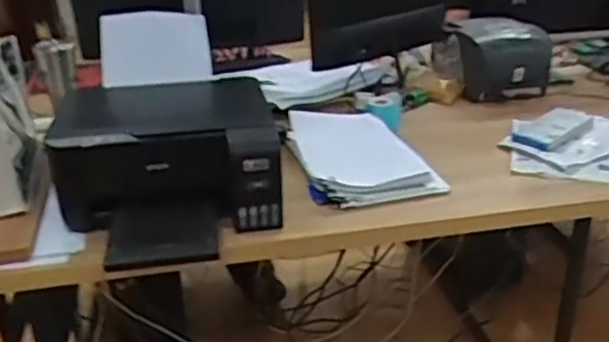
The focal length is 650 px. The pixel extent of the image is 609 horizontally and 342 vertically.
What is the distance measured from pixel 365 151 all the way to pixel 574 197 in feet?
1.320

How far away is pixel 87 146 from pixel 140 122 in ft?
1.122

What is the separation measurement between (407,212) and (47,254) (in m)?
0.610

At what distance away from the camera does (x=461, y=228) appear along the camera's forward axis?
112.8cm

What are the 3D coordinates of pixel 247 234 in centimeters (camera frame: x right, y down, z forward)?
(-9.6, 10.9, 110.2)

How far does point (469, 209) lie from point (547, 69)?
973 mm

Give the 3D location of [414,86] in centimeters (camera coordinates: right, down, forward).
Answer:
(28.7, -22.0, 169.3)

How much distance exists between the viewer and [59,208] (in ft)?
3.620

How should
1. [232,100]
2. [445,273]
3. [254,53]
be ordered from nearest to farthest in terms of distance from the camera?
[232,100]
[254,53]
[445,273]

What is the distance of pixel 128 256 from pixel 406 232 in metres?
0.480

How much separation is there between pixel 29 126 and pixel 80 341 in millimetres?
691

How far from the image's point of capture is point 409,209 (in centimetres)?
116.8

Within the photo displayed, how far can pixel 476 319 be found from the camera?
1954 mm

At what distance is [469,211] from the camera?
45.76 inches

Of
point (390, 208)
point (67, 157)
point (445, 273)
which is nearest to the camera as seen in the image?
point (67, 157)

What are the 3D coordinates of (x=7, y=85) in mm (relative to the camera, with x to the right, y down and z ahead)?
(-563, -162, 1235)

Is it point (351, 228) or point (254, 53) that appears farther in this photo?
point (254, 53)

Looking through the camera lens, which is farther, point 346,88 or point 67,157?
point 346,88

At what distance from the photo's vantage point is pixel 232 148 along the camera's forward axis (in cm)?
106.2

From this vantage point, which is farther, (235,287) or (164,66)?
(235,287)

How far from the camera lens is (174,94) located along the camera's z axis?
4.477 ft

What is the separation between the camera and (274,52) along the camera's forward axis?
1.847 m

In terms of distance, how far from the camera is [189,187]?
1.086 meters
